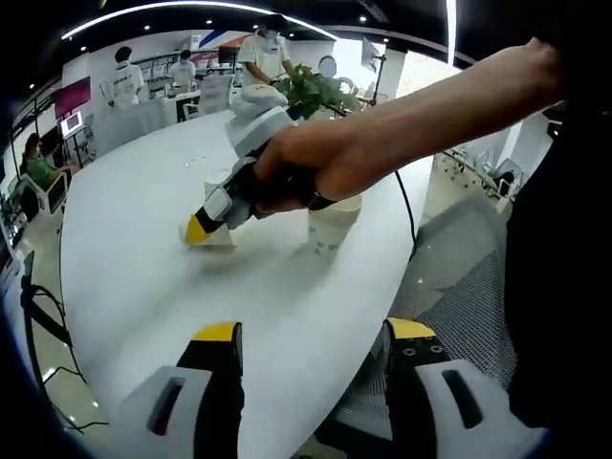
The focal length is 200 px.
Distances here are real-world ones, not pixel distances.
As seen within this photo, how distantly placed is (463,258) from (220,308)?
39.1 cm

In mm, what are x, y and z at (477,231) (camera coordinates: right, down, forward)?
(308, 6, 279)

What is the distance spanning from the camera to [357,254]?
1.106 ft

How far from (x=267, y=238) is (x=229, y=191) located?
0.518ft

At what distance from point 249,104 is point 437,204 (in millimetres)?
2681

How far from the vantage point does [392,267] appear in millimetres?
327

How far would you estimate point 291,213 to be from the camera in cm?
39.0

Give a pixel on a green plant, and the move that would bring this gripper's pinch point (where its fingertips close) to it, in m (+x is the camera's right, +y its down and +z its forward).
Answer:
[312, 90], offset (0.008, -0.614, 0.562)

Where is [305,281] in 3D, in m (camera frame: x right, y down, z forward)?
(-0.008, 0.076, 0.284)

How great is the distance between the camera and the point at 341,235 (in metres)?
0.28

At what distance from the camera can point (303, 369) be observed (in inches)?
7.59

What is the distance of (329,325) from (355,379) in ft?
0.27

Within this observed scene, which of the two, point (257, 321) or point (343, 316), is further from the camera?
point (343, 316)

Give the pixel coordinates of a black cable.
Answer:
[404,195]

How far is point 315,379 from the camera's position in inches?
7.30

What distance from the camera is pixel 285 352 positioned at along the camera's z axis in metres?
0.21

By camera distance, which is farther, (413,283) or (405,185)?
(405,185)

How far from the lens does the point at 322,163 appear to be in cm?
16.1

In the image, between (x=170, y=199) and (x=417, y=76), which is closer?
(x=170, y=199)
